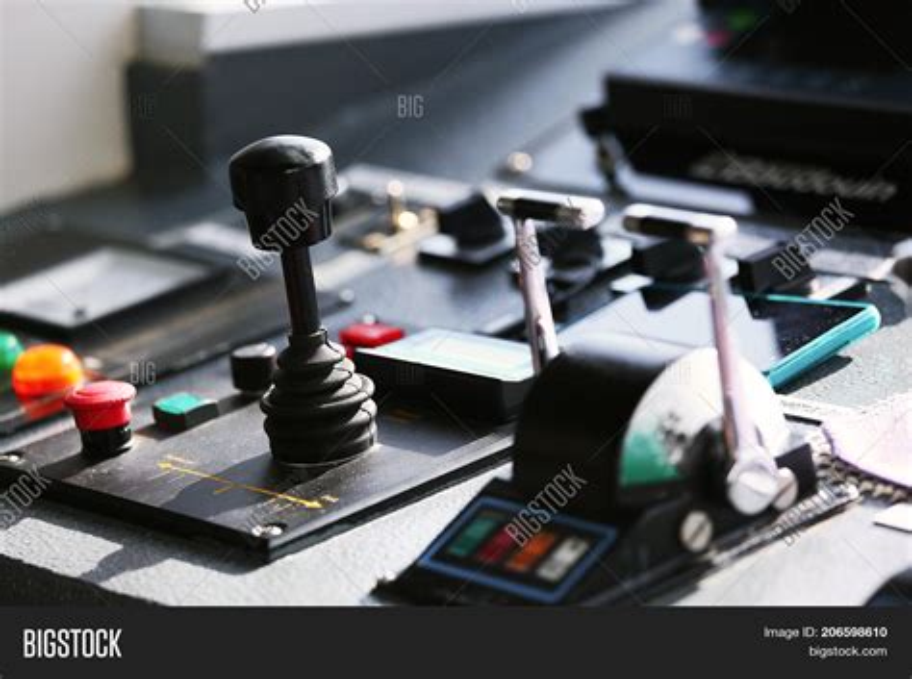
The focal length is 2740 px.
Prompt: Width of the orange push button at 47,372 please.
A) 0.04 meters
B) 0.09 meters
C) 0.06 meters
Response: A

Prompt: So how long's the joystick at 310,364?
A) 0.17 meters
B) 0.36 meters
C) 0.08 meters
Response: A

Prompt: Give the depth of the red push button at 101,404 relative to the camera.
A) 0.74 meters
B) 1.41 meters
C) 0.39 meters
Response: B

